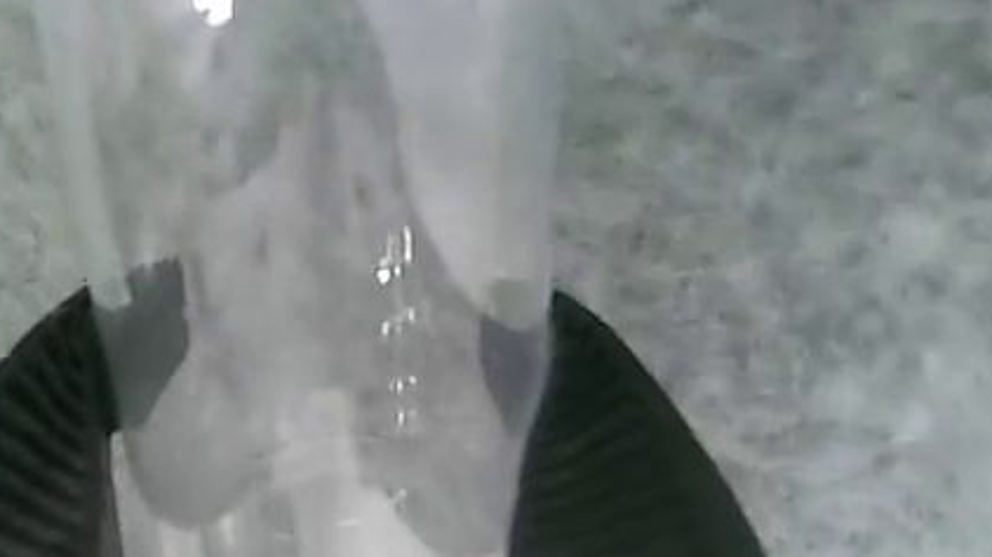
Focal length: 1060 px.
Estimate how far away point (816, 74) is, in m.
0.122
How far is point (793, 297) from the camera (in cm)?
13.4
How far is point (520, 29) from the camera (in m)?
0.115
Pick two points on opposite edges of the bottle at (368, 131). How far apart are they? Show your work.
True size ≈ 5.8 cm
Endpoints: (59, 131), (555, 131)
Size in the image = 555 - 59 = 496 px
